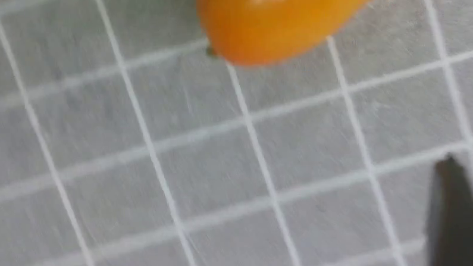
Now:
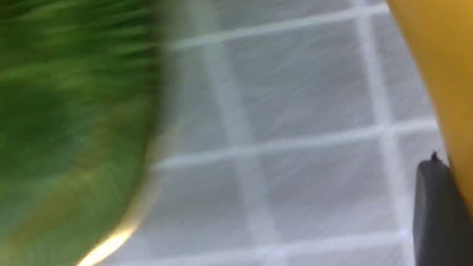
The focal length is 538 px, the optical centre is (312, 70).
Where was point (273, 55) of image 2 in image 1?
out of view
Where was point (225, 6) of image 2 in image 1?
out of view
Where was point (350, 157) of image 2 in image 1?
out of view
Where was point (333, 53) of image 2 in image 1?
out of view
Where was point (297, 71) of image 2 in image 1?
out of view
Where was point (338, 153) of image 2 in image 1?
out of view
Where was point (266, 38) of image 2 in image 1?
out of view
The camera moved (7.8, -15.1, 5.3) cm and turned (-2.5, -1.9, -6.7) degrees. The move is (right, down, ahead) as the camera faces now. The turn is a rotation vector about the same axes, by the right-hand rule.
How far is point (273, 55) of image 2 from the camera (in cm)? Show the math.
Same point in image 1: out of view, so can't triangulate
Depth by eye ~ 19.3 cm
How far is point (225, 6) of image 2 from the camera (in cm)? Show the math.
Same point in image 1: out of view, so can't triangulate
Depth by eye ~ 19.1 cm
